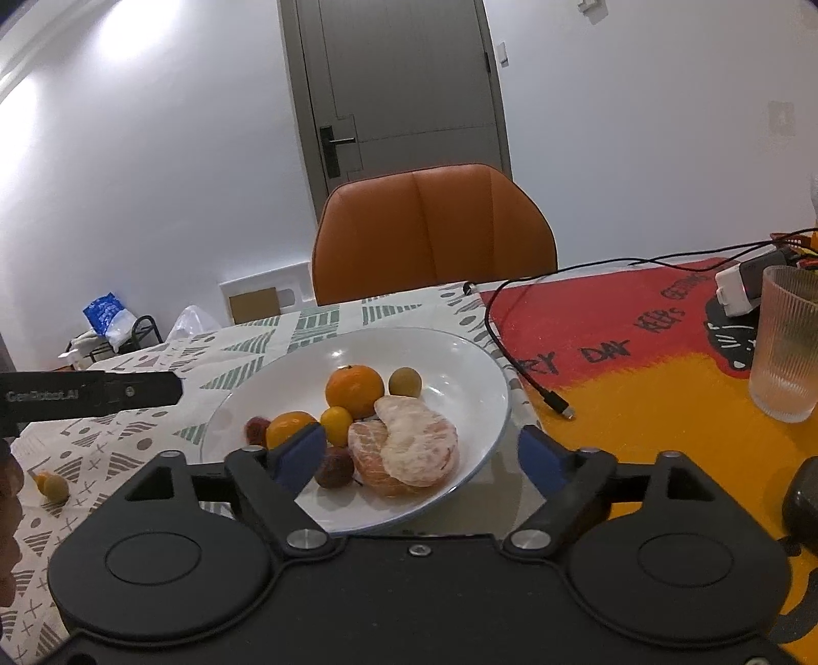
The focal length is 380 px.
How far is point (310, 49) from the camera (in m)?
1.252
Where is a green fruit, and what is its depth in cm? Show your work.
Pixel: (405, 382)
Edges: (388, 379), (422, 384)
Size in the image = √((422 − 388)² + (384 − 379)²) = 34 px
Physical size ≈ 2.5 cm
Depth = focal length × physical size / size in the image = 380 × 2.5 / 34 = 27.9 cm
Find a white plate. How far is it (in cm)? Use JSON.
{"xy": [491, 374], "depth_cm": 24.7}
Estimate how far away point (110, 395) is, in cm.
12.7
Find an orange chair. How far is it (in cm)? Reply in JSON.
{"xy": [435, 230], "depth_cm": 76.2}
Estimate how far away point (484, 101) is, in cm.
143.9
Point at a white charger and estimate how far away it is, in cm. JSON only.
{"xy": [742, 287], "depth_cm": 30.3}
